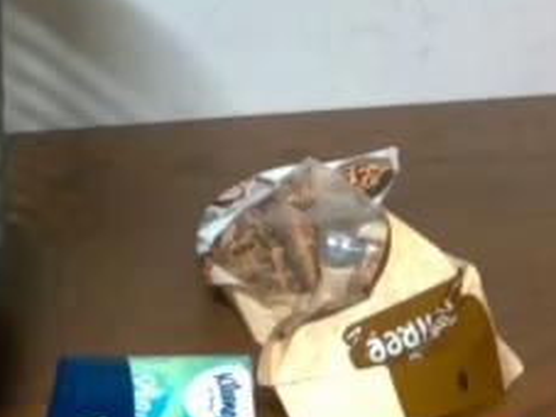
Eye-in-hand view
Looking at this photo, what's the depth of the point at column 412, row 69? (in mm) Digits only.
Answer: 664
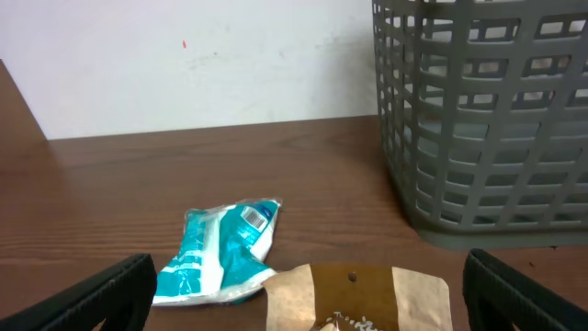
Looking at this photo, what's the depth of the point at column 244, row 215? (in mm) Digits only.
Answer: 318
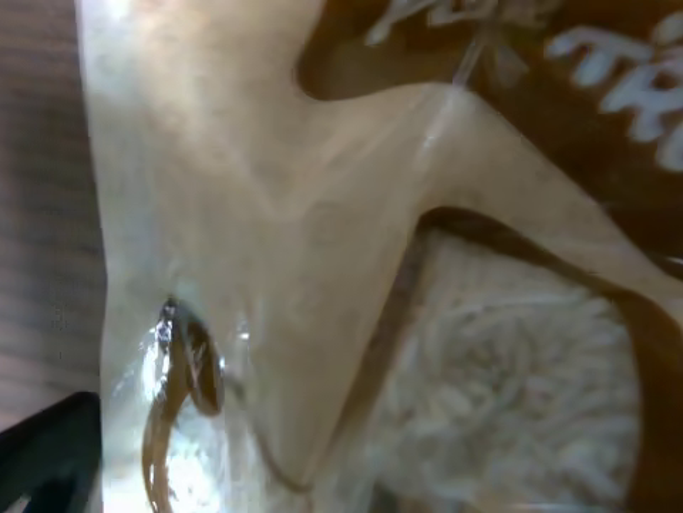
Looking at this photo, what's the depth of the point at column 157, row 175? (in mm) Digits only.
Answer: 81
